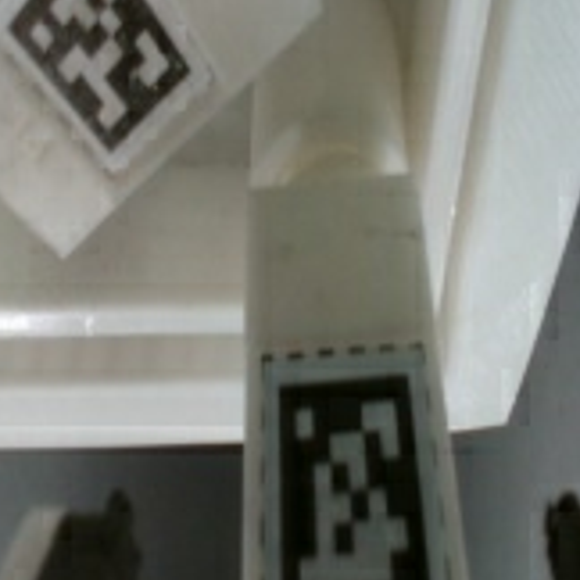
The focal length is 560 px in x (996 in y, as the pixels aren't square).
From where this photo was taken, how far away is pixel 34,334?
14.1 centimetres
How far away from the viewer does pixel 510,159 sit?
11.0 centimetres
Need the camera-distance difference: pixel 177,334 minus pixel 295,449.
7.0 centimetres
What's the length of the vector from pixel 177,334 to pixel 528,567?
21.2 centimetres
